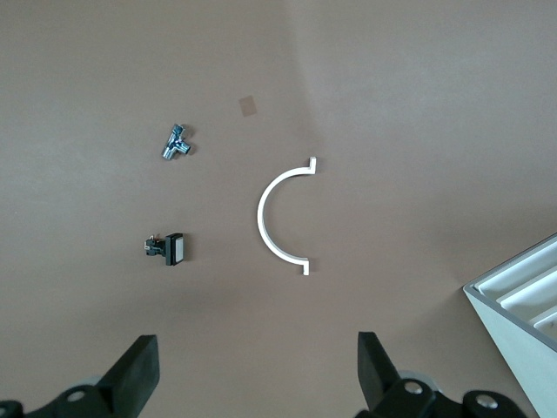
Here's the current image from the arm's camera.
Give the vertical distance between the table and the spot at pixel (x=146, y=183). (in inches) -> approx. 0.0 inches
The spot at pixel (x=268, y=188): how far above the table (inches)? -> approx. 0.6 inches
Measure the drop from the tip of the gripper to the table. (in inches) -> approx. 16.4 inches
